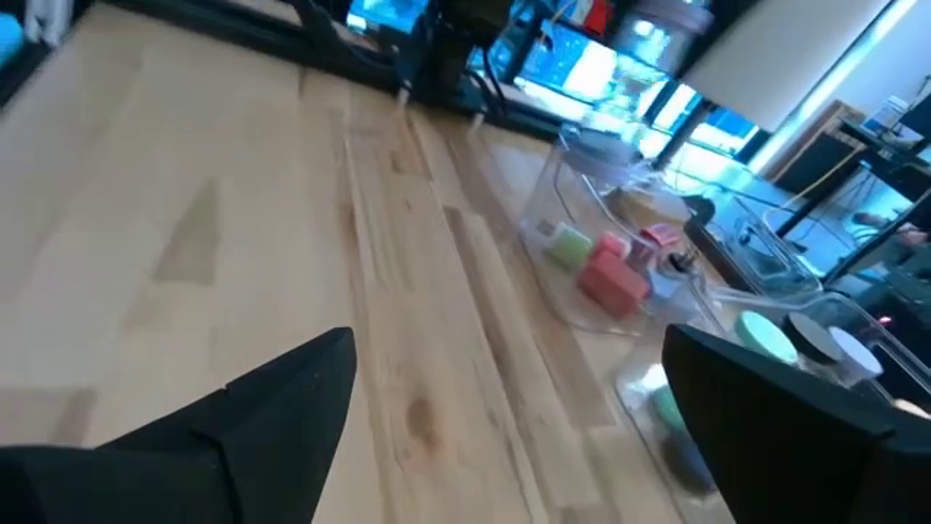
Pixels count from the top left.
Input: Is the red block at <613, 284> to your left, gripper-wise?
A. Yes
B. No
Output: B.
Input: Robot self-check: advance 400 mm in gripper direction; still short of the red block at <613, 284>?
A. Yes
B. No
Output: B.
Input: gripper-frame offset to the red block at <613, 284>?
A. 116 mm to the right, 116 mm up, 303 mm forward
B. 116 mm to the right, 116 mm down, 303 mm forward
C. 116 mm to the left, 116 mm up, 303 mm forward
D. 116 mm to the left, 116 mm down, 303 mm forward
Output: B.
